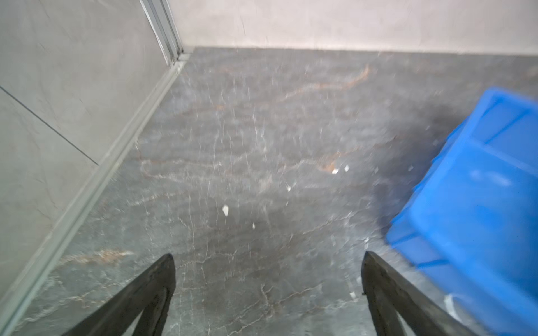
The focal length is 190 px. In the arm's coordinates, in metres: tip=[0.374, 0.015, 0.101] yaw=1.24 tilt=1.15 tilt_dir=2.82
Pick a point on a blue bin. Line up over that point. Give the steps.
Blue bin: at (464, 230)
Spot straight below the gripper: (270, 293)
Error right in the image: about 0.178 m
Error up in the image: about 0.040 m
Image right, in the arm's axes = (cos(yaw), sin(yaw)) = (cos(1.24), sin(1.24)) = (0.325, 0.946)
Image up, in the arm's axes = (-sin(yaw), cos(yaw)) = (-0.946, 0.325)
Move = error right * image right + error up * image up = 0.178 * (0.325, 0.946) + 0.040 * (-0.946, 0.325) = (0.020, 0.181) m
Target = tip + move = (0.374, 0.015) + (0.020, 0.181) = (0.394, 0.196) m
Distance to move = sqrt(0.020^2 + 0.181^2) = 0.182 m
Lined up before moving (within 0.02 m)? 0.182 >= 0.02, so no
